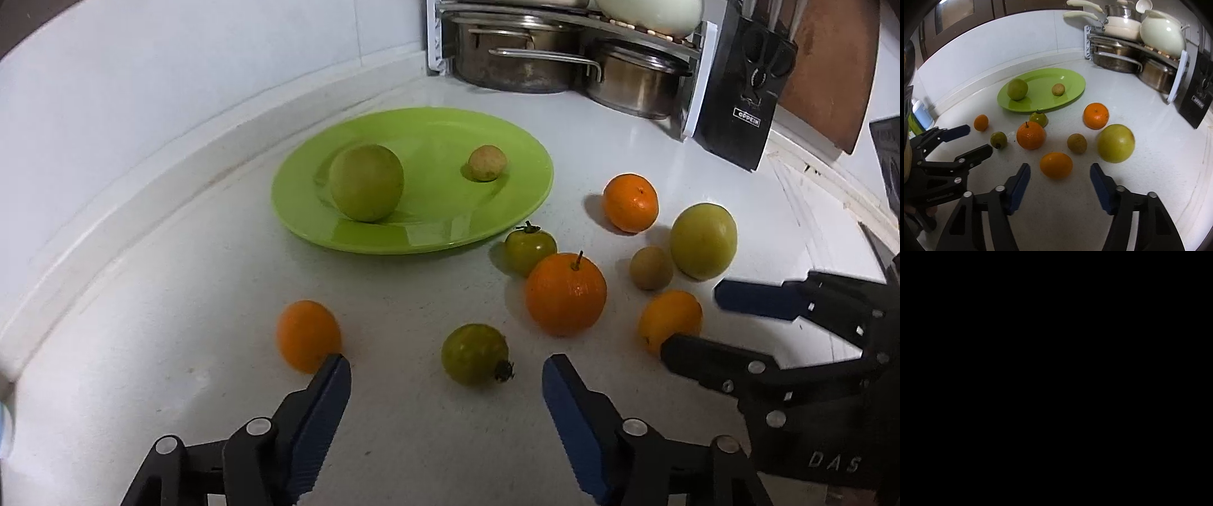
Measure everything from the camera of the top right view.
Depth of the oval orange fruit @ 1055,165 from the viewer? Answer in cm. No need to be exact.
About 12 centimeters from the camera.

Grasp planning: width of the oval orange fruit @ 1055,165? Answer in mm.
I'd put it at 38 millimeters.

